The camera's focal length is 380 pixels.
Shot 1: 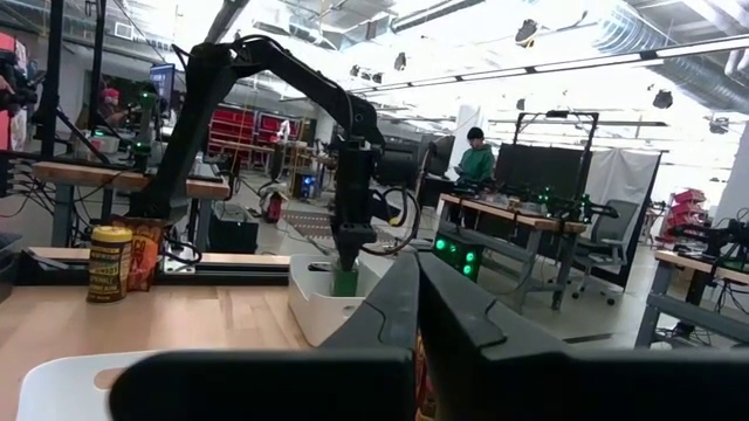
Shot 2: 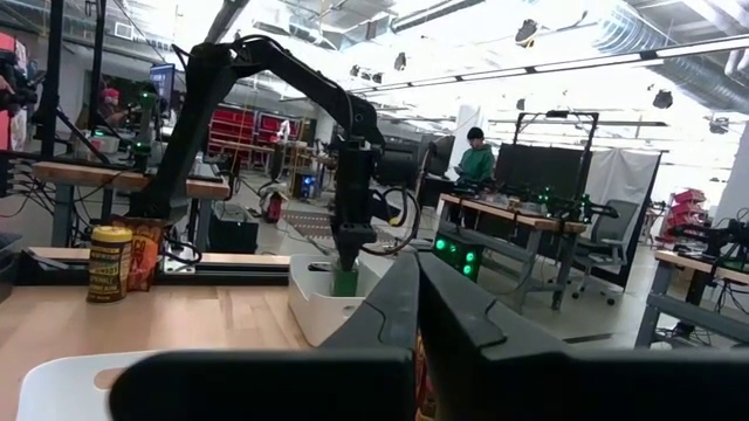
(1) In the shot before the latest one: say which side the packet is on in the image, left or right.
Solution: left
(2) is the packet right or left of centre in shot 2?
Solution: left
